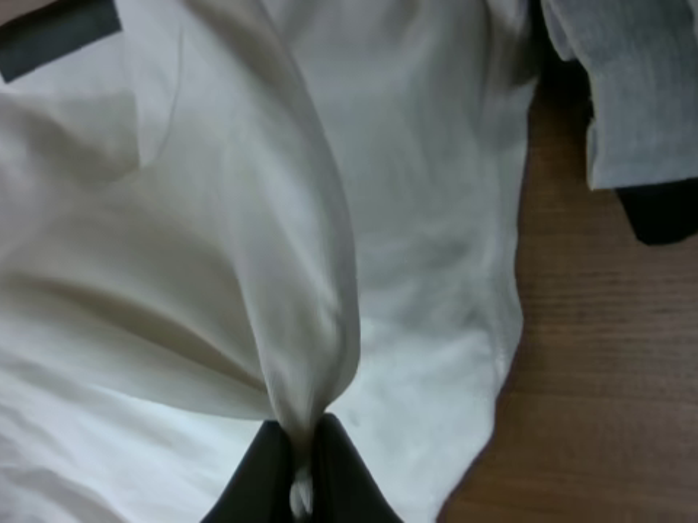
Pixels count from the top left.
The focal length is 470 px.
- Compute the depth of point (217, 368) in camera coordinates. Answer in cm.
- 22.1 cm.
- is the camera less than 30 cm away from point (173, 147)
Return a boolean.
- True
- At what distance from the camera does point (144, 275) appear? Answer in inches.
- 8.3 in.
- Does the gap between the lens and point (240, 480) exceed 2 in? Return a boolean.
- True
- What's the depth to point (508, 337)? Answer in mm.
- 185 mm.
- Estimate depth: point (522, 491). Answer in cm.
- 22.8 cm.
